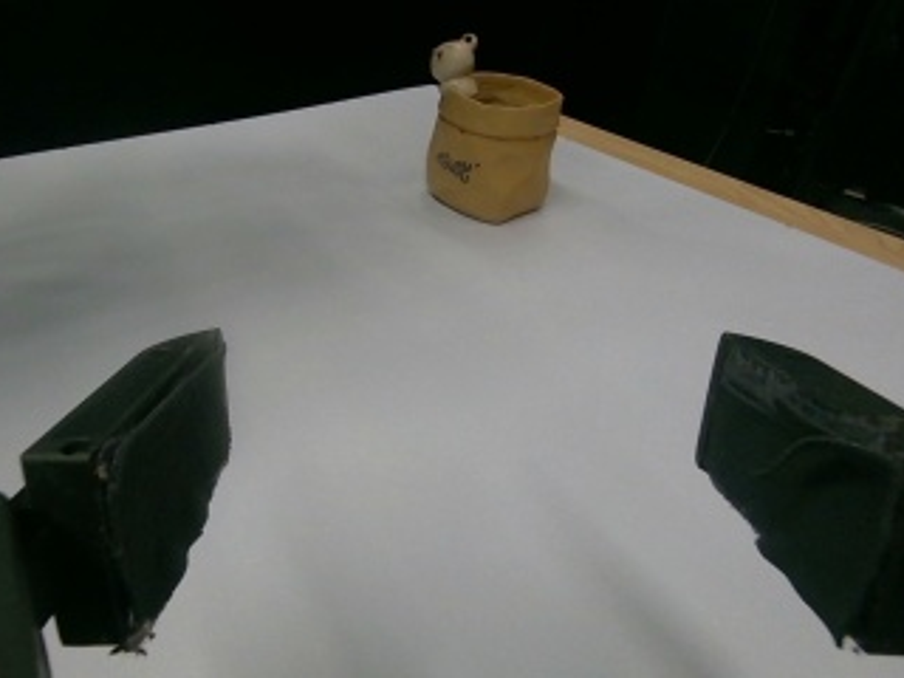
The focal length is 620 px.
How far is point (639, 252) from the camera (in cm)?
37.7
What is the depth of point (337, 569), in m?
0.20
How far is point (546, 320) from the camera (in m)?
0.32
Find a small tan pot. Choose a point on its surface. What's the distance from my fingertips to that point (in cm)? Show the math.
Where the fingertips would meet: at (451, 374), depth ≈ 11.2 cm
Small tan pot: at (498, 125), depth ≈ 36.5 cm
Ahead = object depth - fingertip depth = 36.5 - 11.2 = 25.3 cm
Right of the fingertips ≈ 4.8 cm
Down from the fingertips ≈ -13.3 cm
Total distance = √(ahead² + right² + down²) = √(25.3² + 4.8² + (-13.3)²) = 29.0 cm
